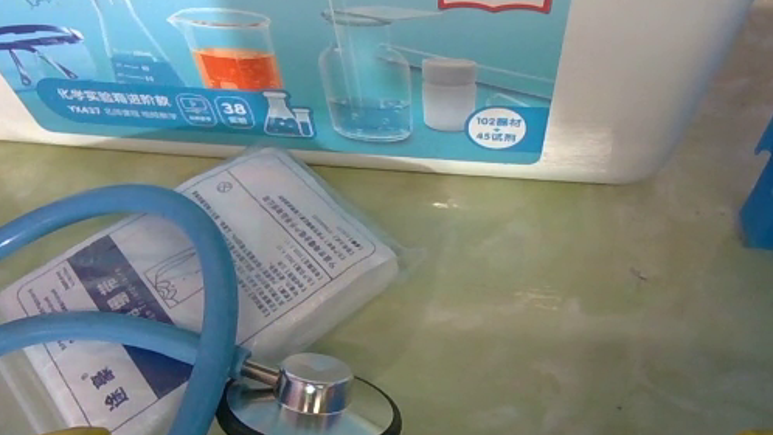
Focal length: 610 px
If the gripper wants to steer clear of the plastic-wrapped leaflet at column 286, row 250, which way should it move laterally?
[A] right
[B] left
[A] right
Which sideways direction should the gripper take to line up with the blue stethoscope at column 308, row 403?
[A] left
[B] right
[A] left
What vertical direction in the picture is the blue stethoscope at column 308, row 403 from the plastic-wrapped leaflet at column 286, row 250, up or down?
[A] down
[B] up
[A] down
